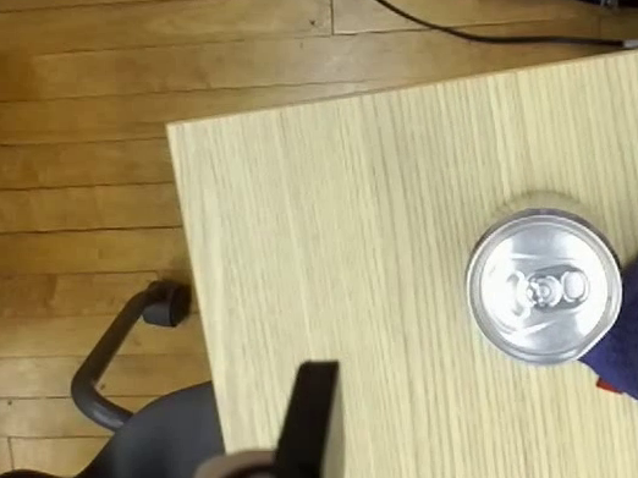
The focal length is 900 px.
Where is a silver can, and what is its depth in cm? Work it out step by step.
Position in the image: (545, 287)
Edges: (488, 230), (598, 340)
Apparent size = sqrt((598 - 488)^2 + (340 - 230)^2) = 156 px
Real size: about 5.6 cm
Depth = focal length * real size / apparent size = 900 * 5.6 / 156 = 32.3 cm
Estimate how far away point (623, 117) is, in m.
0.406
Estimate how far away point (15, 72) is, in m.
1.165
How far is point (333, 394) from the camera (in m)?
0.143
